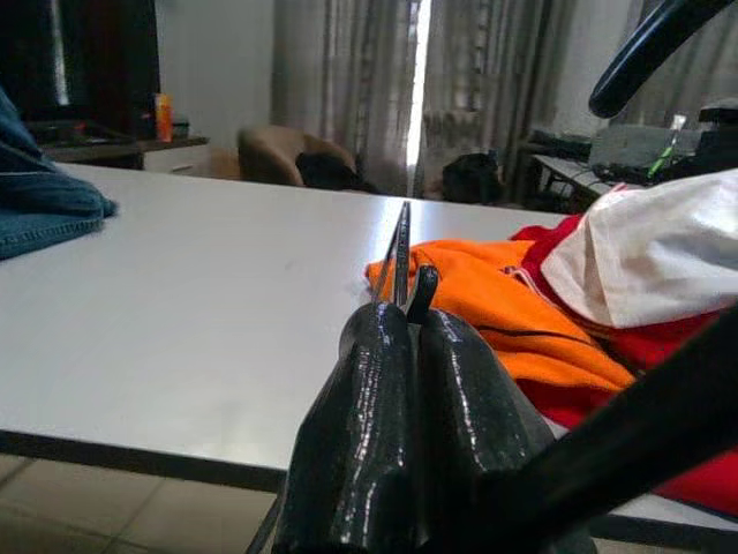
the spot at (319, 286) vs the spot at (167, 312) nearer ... The spot at (167, 312).
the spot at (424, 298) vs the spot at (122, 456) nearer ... The spot at (424, 298).
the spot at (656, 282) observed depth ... 26.6 centimeters.
